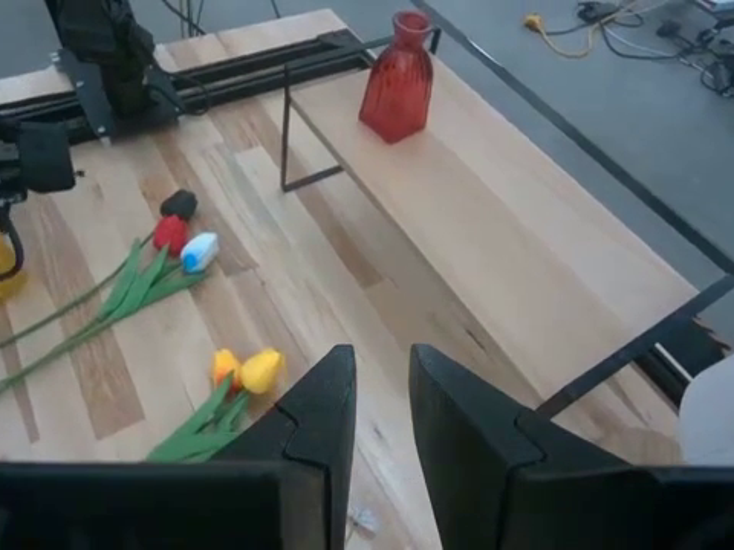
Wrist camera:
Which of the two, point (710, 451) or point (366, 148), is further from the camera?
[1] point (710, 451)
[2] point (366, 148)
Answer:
[2]
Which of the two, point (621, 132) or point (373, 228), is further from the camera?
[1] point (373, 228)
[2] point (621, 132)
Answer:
[2]
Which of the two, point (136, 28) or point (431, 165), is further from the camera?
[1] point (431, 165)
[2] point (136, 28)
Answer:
[2]
